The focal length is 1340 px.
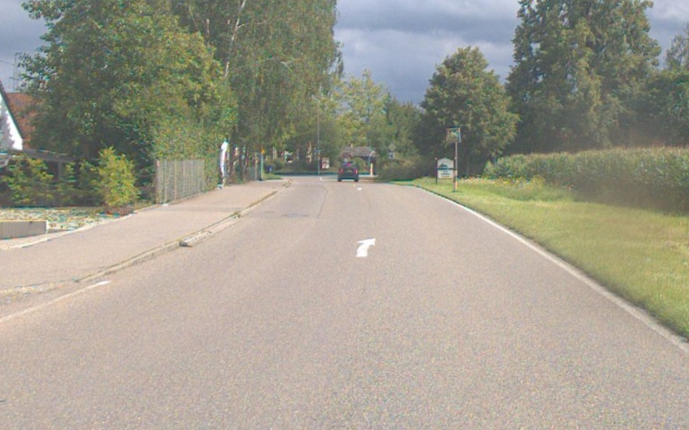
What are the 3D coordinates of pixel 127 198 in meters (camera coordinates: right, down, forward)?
(-5.69, -0.42, 36.07)

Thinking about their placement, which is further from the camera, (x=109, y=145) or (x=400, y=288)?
(x=109, y=145)

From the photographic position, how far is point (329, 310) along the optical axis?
14.2m

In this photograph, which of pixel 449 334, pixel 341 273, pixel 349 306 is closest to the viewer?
pixel 449 334

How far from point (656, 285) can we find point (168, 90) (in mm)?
28767

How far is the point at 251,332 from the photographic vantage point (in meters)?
12.5

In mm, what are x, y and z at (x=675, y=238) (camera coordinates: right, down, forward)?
(6642, 470, 26513)

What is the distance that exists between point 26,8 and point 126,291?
26.5 metres

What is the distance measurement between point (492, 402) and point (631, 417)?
96cm

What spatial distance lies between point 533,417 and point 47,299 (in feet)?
29.4

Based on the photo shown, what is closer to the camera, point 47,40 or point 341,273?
point 341,273

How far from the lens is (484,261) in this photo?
21325 mm

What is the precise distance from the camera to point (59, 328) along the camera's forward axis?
13.0 meters

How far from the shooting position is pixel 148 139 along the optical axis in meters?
39.2

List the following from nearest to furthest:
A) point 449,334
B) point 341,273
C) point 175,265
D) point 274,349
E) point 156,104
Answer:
1. point 274,349
2. point 449,334
3. point 341,273
4. point 175,265
5. point 156,104

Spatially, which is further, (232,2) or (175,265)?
(232,2)

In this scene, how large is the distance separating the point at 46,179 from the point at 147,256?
18.2 m

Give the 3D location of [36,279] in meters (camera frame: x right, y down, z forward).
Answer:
(-4.07, 0.80, 18.36)

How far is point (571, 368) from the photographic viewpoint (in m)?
10.1

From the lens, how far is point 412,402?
875cm

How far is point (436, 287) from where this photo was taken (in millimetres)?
16973

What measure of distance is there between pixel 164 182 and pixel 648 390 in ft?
107

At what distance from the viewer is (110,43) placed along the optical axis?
39771mm
